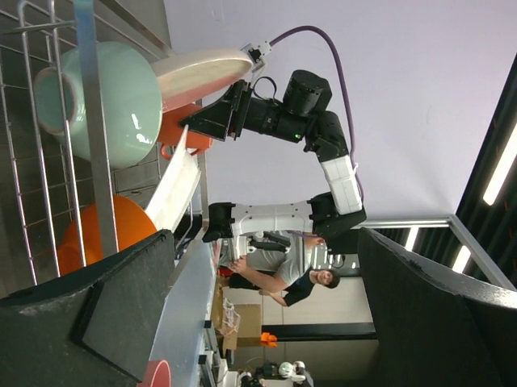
Is the mint green bowl at (114, 97) to your left, gripper-wise? -> Yes
Is the mint green bowl at (114, 97) still farther away than 0.077 m along the line the tool tip is pointing? -> Yes
